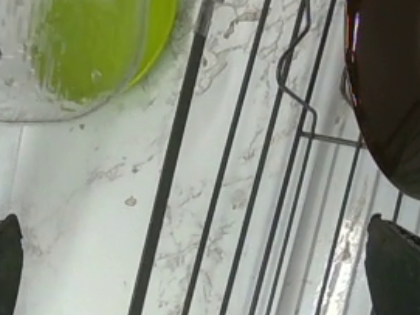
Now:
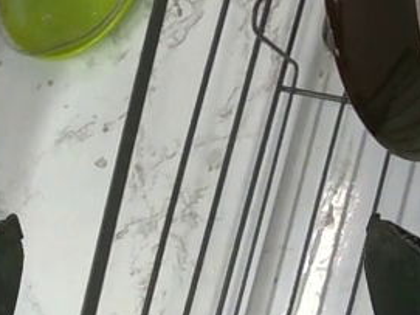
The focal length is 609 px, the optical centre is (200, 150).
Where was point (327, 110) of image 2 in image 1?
[343, 154]
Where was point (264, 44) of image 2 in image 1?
[285, 92]
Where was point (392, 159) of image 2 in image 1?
[404, 199]
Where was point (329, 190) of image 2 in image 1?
[346, 227]
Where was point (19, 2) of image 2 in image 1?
[50, 51]
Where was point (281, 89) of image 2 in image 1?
[301, 134]
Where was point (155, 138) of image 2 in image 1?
[182, 179]
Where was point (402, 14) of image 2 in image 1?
[412, 73]
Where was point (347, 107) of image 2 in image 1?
[362, 152]
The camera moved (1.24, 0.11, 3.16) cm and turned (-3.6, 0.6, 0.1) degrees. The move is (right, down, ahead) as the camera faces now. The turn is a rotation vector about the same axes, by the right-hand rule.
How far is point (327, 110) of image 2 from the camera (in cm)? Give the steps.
In image 1: (343, 154)
Lens distortion: small
Without the rotation = (343, 154) rotated by (3.6, -0.6, -0.1) degrees = (336, 115)
Disparity in x = 336 − 327 = 9 px, too small to triangulate
Depth by eye ≈ 35.6 cm
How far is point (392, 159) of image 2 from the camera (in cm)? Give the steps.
In image 1: (404, 199)
Lens distortion: small
Without the rotation = (404, 199) rotated by (3.6, -0.6, -0.1) degrees = (396, 160)
Disparity in x = 396 − 392 = 4 px, too small to triangulate
Depth by eye ≈ 33.3 cm
